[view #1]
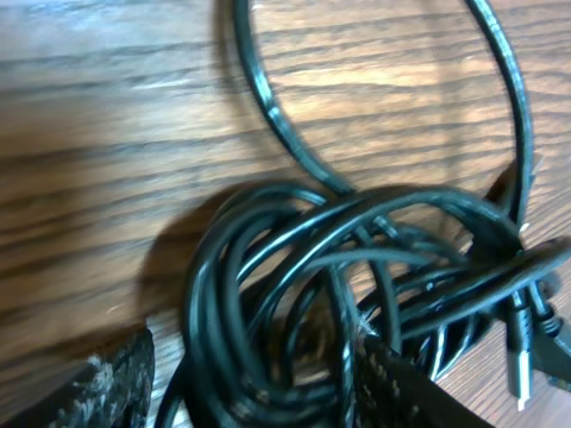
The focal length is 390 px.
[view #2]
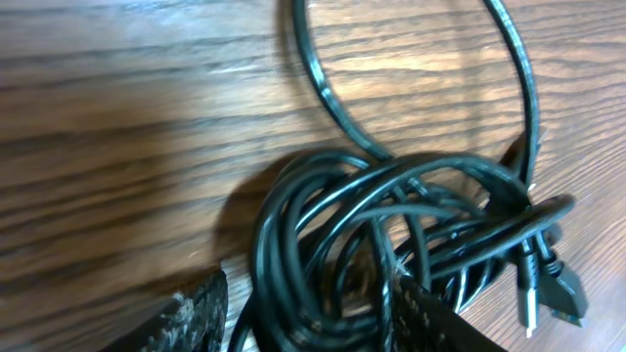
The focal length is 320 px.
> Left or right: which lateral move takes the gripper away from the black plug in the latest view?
left
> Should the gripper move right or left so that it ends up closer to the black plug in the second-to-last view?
right
